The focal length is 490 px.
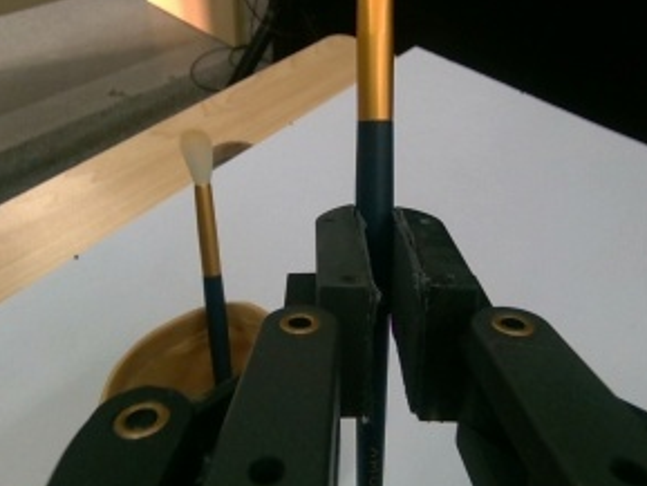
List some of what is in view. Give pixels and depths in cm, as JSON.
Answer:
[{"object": "cup", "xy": [146, 361], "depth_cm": 18.8}]

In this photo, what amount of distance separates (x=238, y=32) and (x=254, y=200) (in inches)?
66.71

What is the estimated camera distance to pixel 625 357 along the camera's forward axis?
285 mm

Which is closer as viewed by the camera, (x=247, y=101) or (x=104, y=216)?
(x=104, y=216)

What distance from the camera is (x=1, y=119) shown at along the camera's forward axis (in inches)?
58.80

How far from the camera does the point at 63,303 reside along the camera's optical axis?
0.28 metres

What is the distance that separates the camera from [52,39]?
1.83m

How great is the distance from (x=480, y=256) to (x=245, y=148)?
214mm

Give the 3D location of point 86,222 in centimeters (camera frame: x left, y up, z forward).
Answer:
(17.1, 1.5, 35.1)

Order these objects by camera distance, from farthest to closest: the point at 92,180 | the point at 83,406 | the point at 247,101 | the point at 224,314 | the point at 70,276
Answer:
1. the point at 247,101
2. the point at 92,180
3. the point at 70,276
4. the point at 83,406
5. the point at 224,314

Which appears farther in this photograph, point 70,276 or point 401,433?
point 70,276

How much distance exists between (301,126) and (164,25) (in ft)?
6.01

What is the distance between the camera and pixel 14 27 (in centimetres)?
186.3

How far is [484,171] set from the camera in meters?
0.39

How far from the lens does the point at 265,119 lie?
0.45 meters

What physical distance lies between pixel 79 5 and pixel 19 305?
86.08 inches

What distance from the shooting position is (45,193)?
0.37 metres

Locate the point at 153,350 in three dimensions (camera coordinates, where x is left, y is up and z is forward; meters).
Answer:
(0.066, -0.042, 0.188)
